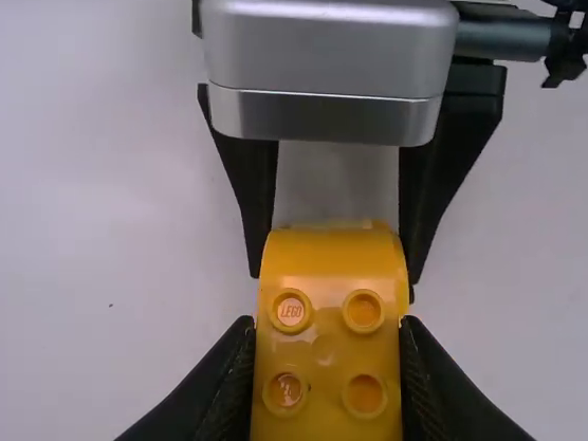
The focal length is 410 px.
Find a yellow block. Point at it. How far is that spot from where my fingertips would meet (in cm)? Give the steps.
Where the fingertips would meet: at (323, 341), depth ≈ 9.5 cm
Yellow block: at (328, 357), depth ≈ 8.6 cm
Forward = object depth - fingertip depth = 8.6 - 9.5 = -0.9 cm
Right of the fingertips ≈ 0.1 cm
Down from the fingertips ≈ 0.0 cm
Distance = sqrt(forward^2 + right^2 + down^2) = sqrt((-0.9)^2 + 0.1^2 + 0.0^2) = 0.9 cm
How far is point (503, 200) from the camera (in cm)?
20.1
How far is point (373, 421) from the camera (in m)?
0.082
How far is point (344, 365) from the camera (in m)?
0.086
